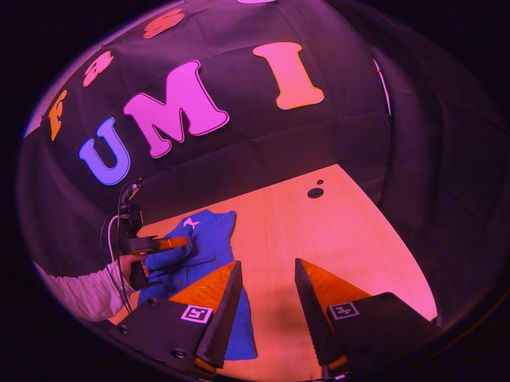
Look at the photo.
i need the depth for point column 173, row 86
It's about 428 mm away.
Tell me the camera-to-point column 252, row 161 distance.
630 mm.
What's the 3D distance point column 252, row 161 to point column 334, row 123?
Around 348 mm, point to point.
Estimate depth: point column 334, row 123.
Estimated at 513 mm.
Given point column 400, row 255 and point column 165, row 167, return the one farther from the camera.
That's point column 165, row 167.
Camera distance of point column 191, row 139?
The depth is 562 mm.
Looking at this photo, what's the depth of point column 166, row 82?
Point column 166, row 82 sits about 418 mm away.
